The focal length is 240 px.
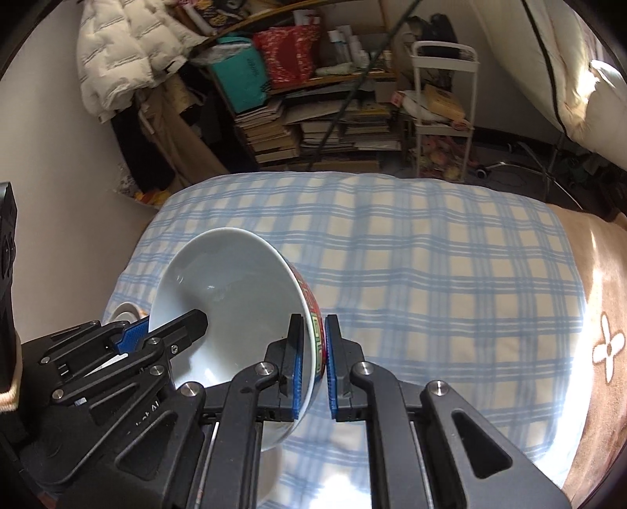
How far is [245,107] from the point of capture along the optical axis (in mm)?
791

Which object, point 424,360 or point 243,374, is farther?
point 424,360

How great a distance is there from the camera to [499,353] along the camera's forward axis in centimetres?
18.4

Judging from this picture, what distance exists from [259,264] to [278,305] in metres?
0.03

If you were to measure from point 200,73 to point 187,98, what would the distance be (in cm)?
17.2

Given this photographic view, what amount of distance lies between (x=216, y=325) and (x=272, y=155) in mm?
1010

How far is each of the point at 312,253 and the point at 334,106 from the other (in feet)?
2.56

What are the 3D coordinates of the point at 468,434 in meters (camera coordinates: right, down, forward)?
(0.046, 0.052, 0.046)

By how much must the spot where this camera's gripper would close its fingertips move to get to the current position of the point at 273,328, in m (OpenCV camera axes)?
(-0.025, 0.005, 0.014)

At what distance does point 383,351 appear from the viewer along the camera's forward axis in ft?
0.73

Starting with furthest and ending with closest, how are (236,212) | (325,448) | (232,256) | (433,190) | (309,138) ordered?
(309,138), (236,212), (433,190), (325,448), (232,256)

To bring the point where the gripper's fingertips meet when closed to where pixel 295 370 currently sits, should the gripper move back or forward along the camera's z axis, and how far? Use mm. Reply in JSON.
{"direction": "back", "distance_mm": 47}

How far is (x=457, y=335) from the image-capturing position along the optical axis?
0.694 ft

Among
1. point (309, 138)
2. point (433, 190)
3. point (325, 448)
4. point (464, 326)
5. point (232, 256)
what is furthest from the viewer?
point (309, 138)

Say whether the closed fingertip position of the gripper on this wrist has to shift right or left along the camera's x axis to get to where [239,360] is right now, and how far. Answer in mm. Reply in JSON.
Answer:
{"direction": "left", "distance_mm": 49}

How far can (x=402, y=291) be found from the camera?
249 millimetres

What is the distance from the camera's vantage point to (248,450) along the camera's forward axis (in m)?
0.04

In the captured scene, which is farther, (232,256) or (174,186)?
(174,186)

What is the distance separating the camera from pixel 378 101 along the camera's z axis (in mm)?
782

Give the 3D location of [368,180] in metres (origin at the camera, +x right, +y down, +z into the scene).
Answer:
(0.089, -0.128, 0.368)

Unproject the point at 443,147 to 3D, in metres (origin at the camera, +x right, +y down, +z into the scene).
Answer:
(0.542, -0.467, 0.825)

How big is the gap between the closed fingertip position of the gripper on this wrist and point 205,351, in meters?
0.08

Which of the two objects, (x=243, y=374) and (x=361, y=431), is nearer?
(x=243, y=374)

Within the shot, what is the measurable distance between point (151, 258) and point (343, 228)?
377 millimetres

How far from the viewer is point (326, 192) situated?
0.36 metres

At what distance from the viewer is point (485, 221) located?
0.27 metres

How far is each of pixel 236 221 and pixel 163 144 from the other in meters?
0.81
